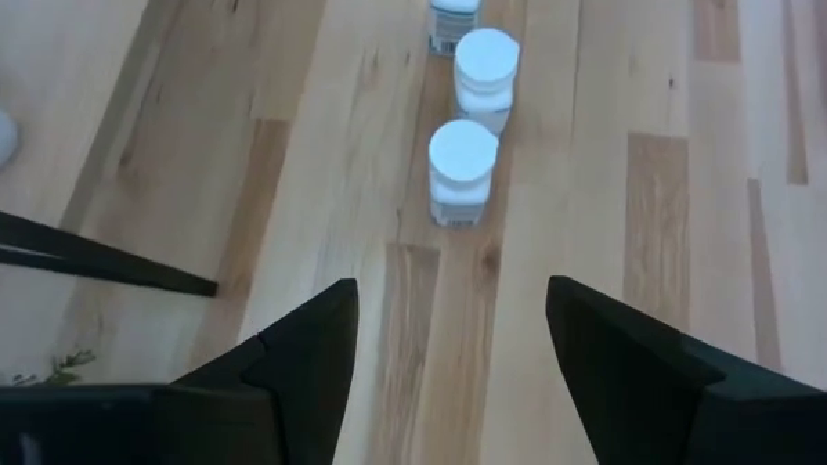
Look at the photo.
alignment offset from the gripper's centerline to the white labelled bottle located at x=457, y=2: 0.8 inches to the right and 3.7 inches up
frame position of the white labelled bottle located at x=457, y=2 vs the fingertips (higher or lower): higher
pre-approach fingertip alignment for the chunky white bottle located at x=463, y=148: 0.8 inches to the right and 0.2 inches up
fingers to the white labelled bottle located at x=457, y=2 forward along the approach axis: 9.9 inches
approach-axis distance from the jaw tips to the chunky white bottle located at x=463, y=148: 6.3 inches
